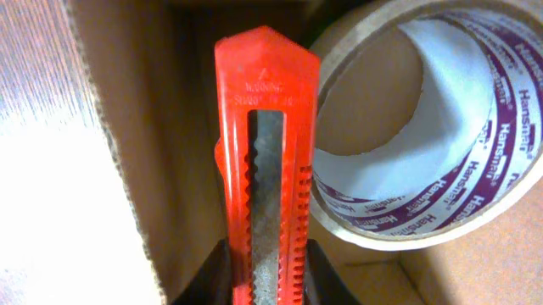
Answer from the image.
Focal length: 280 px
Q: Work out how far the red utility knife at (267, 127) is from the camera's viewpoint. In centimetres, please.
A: 6.7 centimetres.
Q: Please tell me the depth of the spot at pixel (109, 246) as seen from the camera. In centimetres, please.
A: 19.4 centimetres.
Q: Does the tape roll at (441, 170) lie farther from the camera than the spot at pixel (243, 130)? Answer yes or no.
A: Yes.
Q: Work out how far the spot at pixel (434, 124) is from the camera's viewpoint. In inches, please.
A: 5.7 inches.
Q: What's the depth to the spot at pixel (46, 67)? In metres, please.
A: 0.141 metres.
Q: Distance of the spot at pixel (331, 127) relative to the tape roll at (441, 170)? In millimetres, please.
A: 62 millimetres.
